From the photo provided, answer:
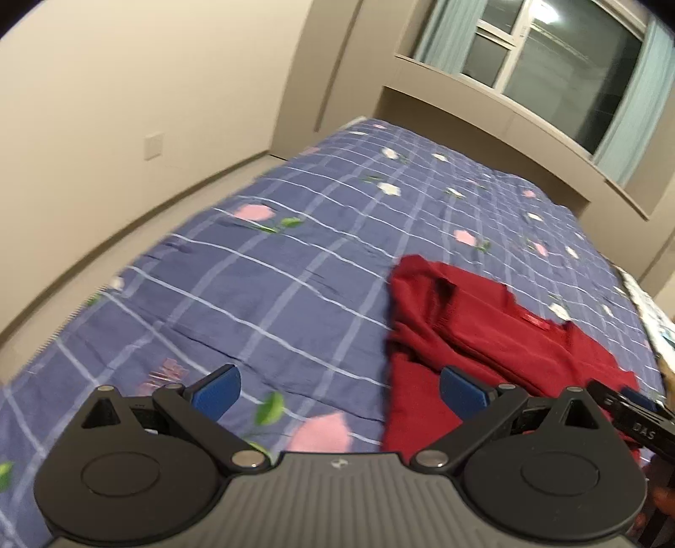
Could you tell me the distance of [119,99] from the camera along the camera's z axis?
632mm

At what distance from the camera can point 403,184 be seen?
0.596 m

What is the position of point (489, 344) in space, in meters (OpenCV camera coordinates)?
(0.148, 0.051, 0.286)

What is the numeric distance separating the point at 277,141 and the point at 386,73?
0.769m

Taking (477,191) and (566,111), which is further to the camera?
(566,111)

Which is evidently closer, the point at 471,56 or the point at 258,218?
the point at 258,218

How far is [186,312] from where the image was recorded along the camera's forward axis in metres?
0.235

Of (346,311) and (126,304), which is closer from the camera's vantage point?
(126,304)

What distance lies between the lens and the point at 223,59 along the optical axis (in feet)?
3.100

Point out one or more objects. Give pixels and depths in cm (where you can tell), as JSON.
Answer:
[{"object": "window", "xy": [549, 63]}, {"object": "bedsheet", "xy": [253, 287], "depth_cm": 27.5}]

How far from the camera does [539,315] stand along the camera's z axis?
16.39 inches

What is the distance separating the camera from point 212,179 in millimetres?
1369

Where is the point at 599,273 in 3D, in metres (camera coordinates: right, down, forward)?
(0.759, -0.056, 0.688)

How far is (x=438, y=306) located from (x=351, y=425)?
0.503 feet

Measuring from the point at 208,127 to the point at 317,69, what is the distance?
2.401ft

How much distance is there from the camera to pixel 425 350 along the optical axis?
256 millimetres

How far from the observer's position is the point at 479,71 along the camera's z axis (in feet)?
5.303

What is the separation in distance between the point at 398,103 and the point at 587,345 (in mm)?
1608
